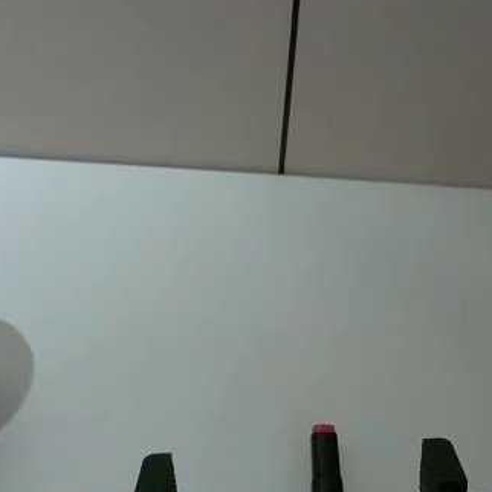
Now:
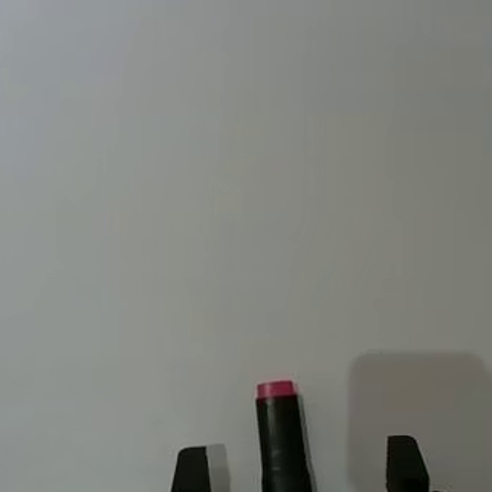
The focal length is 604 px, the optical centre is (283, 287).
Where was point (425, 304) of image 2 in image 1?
[429, 419]
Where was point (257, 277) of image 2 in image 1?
[323, 388]
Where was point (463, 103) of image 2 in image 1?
[457, 306]
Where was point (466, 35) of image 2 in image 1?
[461, 270]
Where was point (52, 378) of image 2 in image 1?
[191, 428]
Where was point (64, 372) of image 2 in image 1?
[199, 426]
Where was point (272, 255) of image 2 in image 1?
[333, 377]
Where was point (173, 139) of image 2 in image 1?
[278, 305]
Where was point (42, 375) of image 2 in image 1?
[184, 426]
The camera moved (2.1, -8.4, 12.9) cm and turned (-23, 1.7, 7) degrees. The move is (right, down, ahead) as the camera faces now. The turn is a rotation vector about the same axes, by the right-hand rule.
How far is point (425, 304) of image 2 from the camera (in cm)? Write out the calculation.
In image 1: (429, 419)
Lens distortion: small
With the camera's turn undone = (429, 419) rotated by (23, -1.7, -7) degrees = (410, 156)
Parallax in y = 156 − 304 = -148 px
Pixels from centre = 156 − 287 = -131 px
Depth = (focal length × move down − pixels from centre × move ahead) ÷ parallax = (604 × (-8.4) − (-131) × 12.9) ÷ (-148) = (-5073.6 − (-1689.9)) ÷ (-148) = -3383.7 ÷ (-148) = 22.9 cm
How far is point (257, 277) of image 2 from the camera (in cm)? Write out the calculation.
In image 1: (323, 388)
Lens distortion: small
With the camera's turn undone = (323, 388) rotated by (23, -1.7, -7) degrees = (302, 138)
Parallax in y = 138 − 277 = -139 px
Pixels from centre = 138 − 287 = -149 px
Depth = (focal length × move down − pixels from centre × move ahead) ÷ parallax = (604 × (-8.4) − (-149) × 12.9) ÷ (-139) = (-5073.6 − (-1922.1)) ÷ (-139) = -3151.5 ÷ (-139) = 22.7 cm
